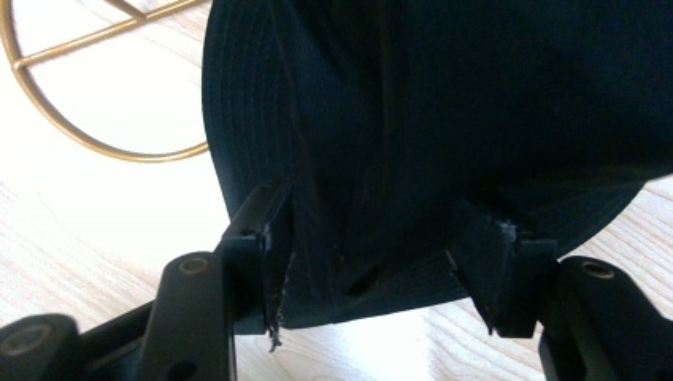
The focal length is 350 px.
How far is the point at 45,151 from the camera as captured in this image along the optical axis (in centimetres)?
20.1

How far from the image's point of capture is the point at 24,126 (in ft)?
0.65

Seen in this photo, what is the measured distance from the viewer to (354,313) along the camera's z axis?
0.664 ft

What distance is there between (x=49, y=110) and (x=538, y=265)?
0.820 ft

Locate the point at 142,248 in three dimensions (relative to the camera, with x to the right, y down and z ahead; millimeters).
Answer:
(-118, 36, 209)

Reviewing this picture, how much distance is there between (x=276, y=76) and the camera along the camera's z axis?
17.8 cm

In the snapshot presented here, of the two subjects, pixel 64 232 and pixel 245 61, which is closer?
pixel 245 61

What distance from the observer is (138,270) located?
210 mm

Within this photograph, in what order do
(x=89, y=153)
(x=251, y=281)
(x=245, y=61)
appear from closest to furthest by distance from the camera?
(x=251, y=281) < (x=245, y=61) < (x=89, y=153)

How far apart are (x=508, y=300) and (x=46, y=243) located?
253mm

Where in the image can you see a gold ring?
[88, 119]

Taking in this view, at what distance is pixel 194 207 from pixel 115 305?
0.08 m

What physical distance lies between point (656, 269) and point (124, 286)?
32.5 cm

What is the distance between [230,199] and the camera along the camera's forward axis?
7.86 inches

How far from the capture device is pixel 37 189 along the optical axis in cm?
20.4

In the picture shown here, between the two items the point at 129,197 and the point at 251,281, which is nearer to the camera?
the point at 251,281

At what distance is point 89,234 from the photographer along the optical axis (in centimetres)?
20.8

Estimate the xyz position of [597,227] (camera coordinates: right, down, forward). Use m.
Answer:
(0.150, 0.022, 0.197)
